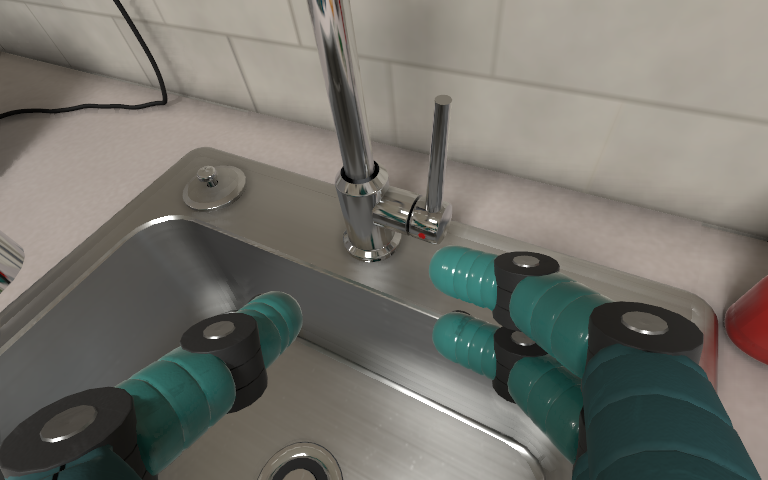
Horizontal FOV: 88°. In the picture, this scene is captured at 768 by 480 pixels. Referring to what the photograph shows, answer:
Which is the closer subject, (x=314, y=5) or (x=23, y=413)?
(x=314, y=5)

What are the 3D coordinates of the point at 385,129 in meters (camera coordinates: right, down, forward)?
(0.002, -0.121, 0.438)

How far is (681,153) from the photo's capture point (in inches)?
12.26

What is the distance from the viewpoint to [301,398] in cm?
45.3

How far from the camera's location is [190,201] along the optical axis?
0.413 meters

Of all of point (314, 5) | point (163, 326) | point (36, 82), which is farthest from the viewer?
point (36, 82)

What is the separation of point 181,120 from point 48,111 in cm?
21.5

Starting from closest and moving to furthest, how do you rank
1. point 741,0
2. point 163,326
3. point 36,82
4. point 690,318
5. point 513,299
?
point 513,299
point 741,0
point 690,318
point 163,326
point 36,82

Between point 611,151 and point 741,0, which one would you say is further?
point 611,151

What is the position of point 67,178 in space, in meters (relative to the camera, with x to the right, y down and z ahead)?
(-0.375, -0.073, 0.472)

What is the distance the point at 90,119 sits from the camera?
55.2 cm

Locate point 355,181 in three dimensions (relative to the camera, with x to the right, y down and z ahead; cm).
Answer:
(-2.4, -4.9, 33.8)

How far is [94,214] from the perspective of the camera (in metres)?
0.428

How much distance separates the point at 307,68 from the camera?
42.6cm

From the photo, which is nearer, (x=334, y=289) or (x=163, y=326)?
(x=334, y=289)

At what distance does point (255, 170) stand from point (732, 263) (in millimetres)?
449

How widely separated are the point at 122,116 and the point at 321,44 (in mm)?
466

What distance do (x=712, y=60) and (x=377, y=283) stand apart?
0.278m

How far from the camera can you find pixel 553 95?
0.325m

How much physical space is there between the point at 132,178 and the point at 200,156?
0.261ft

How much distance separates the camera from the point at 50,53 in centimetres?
66.1

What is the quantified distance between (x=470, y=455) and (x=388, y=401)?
99mm

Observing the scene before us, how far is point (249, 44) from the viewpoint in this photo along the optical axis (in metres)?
0.439
